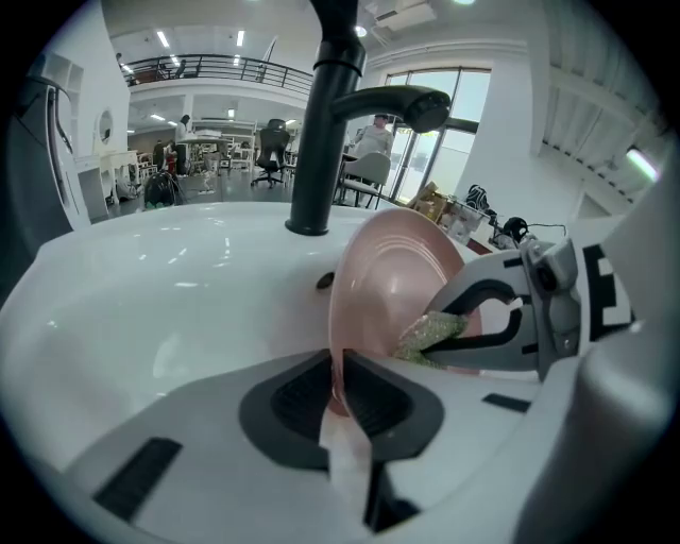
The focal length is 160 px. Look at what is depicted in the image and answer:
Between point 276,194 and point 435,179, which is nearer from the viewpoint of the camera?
point 276,194

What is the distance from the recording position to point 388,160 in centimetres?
125.2

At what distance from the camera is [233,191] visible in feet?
6.350

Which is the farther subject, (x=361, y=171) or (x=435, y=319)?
(x=361, y=171)

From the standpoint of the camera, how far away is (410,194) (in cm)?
387.4

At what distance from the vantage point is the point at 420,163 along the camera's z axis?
11.225 ft

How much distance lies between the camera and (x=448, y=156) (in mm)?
2815

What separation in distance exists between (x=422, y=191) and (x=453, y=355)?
3609 millimetres

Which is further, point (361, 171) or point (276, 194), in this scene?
point (276, 194)

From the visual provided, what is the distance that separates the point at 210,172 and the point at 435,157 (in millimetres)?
5527

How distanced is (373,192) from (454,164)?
3.044 meters

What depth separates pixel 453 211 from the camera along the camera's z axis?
2676 mm

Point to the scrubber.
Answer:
[429, 336]

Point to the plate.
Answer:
(395, 285)

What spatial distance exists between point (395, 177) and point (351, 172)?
358.8 centimetres

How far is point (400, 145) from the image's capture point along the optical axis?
12.030 feet

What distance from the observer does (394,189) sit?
13.724ft

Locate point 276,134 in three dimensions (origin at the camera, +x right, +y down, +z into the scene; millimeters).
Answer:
(-944, -2158, 1963)

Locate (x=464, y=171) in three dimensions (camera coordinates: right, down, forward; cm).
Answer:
(265.3, -208.3, 247.0)
